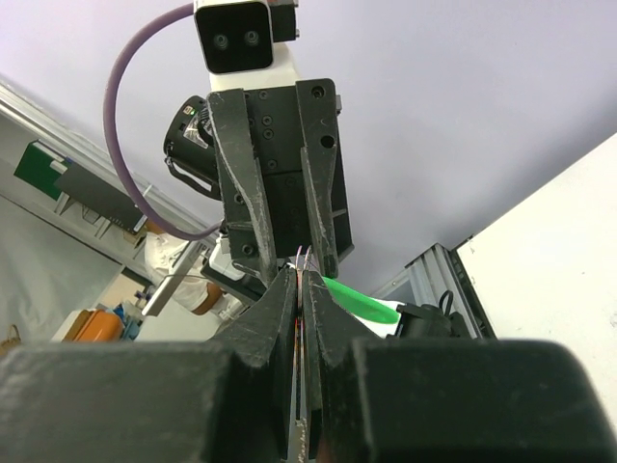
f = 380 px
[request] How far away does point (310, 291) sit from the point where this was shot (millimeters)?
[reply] About 118 mm from the camera.
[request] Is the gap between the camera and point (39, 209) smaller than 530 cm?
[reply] Yes
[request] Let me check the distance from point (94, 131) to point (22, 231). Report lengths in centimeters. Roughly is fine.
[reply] About 277 cm.
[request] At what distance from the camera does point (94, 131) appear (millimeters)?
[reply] Looks like 692 mm.
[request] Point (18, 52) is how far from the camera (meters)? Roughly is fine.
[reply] Depth: 0.62 m.
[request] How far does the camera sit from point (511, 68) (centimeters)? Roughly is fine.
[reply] Estimated at 60 cm.
